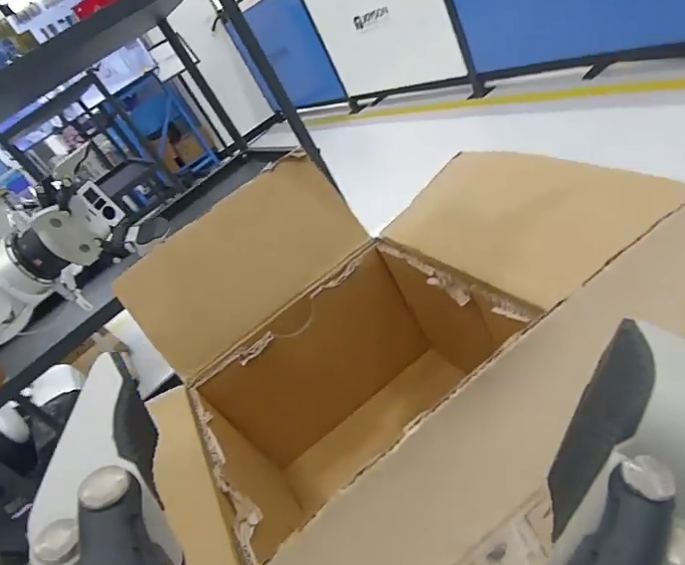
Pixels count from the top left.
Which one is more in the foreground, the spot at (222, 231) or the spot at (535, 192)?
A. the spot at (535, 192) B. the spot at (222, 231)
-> A. the spot at (535, 192)
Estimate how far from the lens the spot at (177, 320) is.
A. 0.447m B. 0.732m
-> A. 0.447m
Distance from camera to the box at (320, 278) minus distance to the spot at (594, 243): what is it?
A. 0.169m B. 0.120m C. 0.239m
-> A. 0.169m
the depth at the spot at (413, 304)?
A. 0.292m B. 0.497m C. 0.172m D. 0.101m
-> B. 0.497m
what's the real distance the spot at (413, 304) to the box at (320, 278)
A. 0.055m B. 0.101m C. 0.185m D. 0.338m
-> B. 0.101m
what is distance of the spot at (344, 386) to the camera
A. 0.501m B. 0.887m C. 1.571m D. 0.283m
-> A. 0.501m
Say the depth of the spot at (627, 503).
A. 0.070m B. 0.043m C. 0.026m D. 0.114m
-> A. 0.070m
